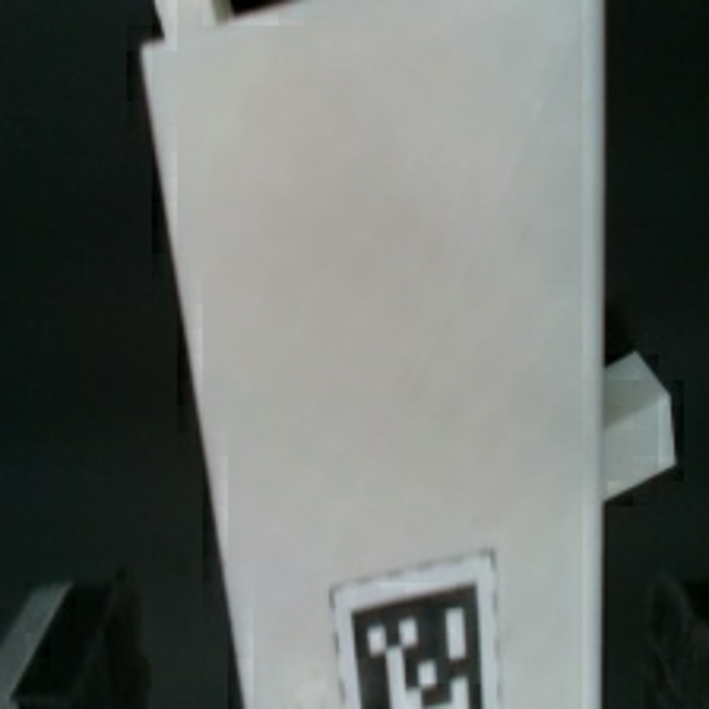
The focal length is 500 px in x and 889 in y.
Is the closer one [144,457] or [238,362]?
[238,362]

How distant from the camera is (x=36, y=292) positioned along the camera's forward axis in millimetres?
246

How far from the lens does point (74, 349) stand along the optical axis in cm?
25.1

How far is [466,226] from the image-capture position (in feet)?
0.219

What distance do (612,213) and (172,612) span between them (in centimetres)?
25.5

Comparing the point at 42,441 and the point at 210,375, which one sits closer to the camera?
the point at 210,375

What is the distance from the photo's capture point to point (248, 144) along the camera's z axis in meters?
0.066

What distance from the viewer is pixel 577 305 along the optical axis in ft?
0.224

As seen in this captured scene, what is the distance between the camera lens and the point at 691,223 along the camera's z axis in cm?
23.2

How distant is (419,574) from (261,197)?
0.039 metres

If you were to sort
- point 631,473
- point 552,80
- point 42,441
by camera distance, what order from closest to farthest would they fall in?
point 552,80 → point 631,473 → point 42,441

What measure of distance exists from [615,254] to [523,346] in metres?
0.195

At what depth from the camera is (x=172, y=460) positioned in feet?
0.860

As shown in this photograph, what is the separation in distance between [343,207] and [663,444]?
0.210 metres

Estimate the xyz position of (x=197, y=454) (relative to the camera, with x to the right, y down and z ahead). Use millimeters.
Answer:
(-84, 31, 261)

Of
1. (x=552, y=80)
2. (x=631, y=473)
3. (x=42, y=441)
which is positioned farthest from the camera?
(x=42, y=441)

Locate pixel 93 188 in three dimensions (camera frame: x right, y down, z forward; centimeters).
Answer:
(-12.5, -4.2, 23.5)

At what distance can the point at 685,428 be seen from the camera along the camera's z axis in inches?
9.96

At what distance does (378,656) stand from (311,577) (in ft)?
0.043

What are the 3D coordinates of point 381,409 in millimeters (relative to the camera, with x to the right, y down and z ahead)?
(3, 5, 71)

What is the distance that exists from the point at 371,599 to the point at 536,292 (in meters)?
0.035

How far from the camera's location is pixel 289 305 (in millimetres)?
69
